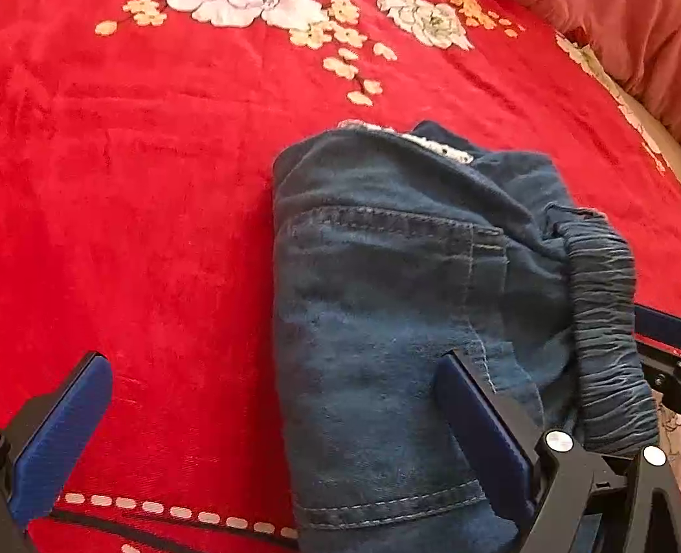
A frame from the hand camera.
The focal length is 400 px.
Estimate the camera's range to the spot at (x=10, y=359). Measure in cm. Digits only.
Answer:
10.6
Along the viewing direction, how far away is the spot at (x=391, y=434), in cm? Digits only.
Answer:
10.4
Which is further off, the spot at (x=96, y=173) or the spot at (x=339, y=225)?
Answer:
spot at (x=96, y=173)
